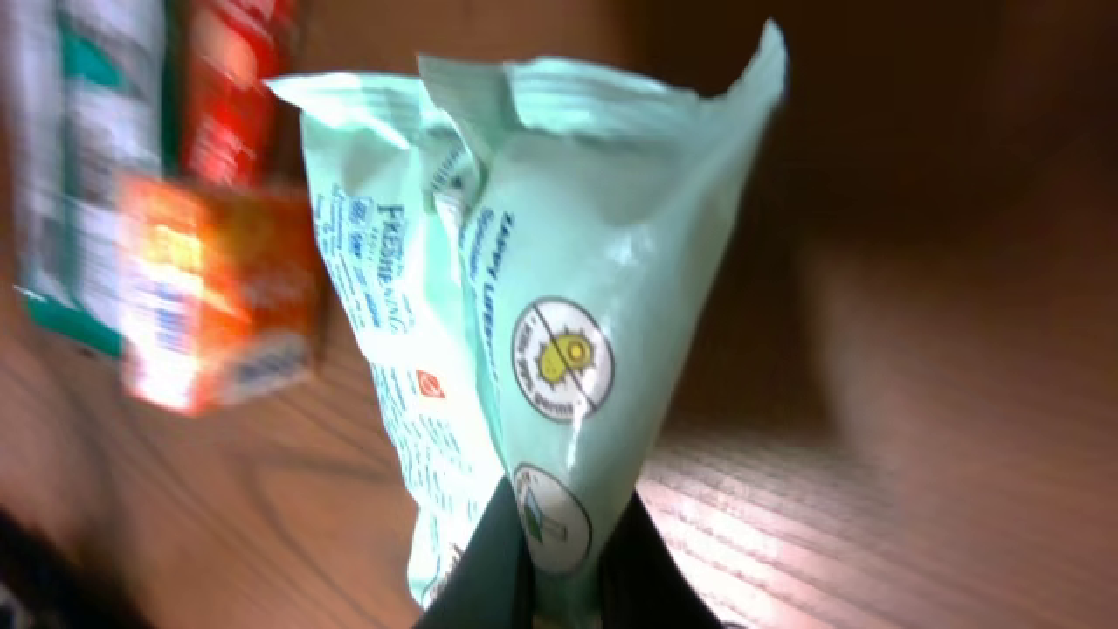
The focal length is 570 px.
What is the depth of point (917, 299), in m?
0.122
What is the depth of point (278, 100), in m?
0.202
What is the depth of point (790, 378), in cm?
13.8
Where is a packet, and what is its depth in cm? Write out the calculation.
Position in the image: (222, 287)
Edge pixels: (223, 189), (223, 404)
Span in pixels = 404 - 189 = 215 px
True span ≈ 7.1 cm
Depth = focal length · true span / span in pixels = 570 · 7.1 / 215 = 18.8 cm
